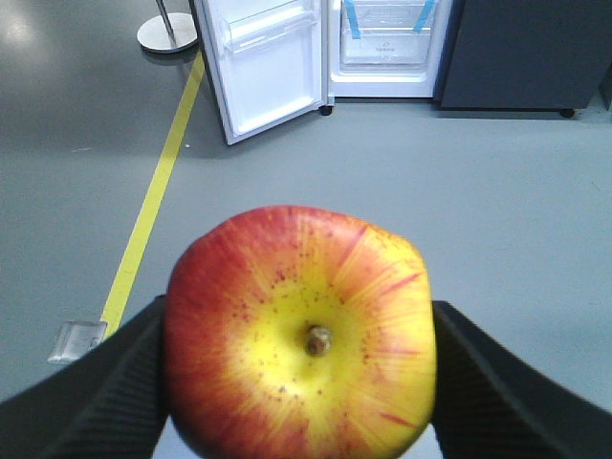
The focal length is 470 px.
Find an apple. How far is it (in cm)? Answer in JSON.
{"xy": [300, 339], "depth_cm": 10.6}
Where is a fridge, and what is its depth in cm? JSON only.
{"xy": [281, 57], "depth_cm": 138.7}
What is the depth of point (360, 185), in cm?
146.0
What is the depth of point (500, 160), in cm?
149.1
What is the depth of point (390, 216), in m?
1.378
